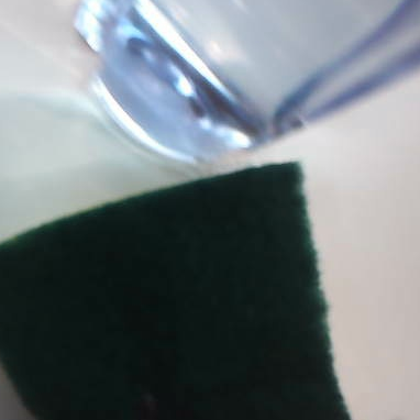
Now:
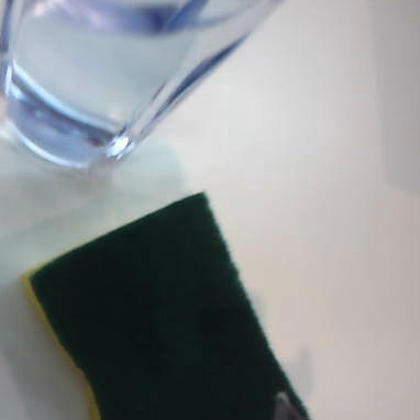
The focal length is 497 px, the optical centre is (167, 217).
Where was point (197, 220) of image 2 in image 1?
moved
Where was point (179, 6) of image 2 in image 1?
out of view
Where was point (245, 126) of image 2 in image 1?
[409, 112]
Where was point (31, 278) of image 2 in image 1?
moved
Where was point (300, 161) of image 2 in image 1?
out of view
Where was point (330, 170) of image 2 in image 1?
out of view
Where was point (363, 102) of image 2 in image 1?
out of view
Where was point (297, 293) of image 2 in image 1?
out of view
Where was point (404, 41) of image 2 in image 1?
out of view
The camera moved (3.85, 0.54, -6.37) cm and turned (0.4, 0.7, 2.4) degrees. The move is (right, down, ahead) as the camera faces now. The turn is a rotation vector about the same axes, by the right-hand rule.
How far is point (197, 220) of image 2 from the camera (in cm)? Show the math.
Same point in image 1: it moved, so can't triangulate
Depth ≈ 17.8 cm
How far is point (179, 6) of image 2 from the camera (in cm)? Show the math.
Same point in image 1: out of view, so can't triangulate
Depth ≈ 21.9 cm
